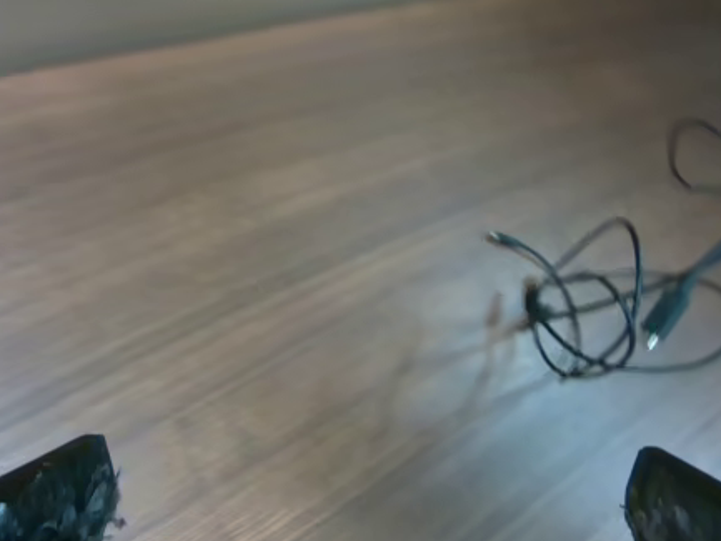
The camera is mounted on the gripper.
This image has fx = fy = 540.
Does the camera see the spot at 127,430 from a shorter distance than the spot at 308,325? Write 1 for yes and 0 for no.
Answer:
1
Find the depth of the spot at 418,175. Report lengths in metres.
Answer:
It's roughly 0.488 metres from the lens.
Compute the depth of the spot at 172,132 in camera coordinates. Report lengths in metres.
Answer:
Estimated at 0.428 metres.
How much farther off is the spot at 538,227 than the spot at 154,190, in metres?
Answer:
The spot at 538,227 is farther by 0.106 metres.
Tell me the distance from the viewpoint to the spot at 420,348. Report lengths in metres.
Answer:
Close to 0.424 metres.
